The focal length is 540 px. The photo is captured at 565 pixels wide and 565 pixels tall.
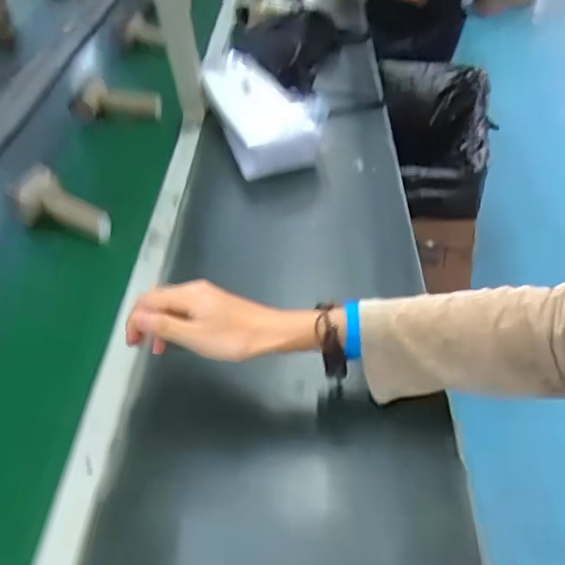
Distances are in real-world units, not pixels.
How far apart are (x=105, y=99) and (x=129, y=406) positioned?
0.586 meters

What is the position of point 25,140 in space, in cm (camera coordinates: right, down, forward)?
(-43.8, -24.1, 94.0)

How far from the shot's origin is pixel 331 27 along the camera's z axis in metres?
1.008

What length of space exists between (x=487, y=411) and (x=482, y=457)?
0.130 feet

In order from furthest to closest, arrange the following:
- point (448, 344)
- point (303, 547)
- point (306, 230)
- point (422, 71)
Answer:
point (422, 71) > point (306, 230) > point (303, 547) > point (448, 344)

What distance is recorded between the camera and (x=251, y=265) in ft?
2.480

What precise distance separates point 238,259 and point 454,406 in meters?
0.375

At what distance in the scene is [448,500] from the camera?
18.52 inches

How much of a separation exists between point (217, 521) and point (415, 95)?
3.755 feet

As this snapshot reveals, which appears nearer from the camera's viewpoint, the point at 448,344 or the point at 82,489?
the point at 448,344

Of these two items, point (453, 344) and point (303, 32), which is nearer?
point (453, 344)

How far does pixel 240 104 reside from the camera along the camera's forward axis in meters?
0.812

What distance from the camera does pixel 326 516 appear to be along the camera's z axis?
0.486 m

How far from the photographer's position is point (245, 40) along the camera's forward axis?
3.394 feet

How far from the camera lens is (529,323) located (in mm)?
420

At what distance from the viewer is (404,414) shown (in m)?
0.494

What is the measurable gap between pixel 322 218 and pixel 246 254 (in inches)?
4.54

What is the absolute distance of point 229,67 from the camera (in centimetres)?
81.2

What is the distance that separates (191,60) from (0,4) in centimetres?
62.2

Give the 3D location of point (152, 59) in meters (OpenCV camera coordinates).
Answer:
(-0.273, -0.470, 1.154)

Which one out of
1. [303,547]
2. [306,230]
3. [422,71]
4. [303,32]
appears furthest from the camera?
[422,71]

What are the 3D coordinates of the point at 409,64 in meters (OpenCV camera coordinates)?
(0.309, -0.530, 1.318)
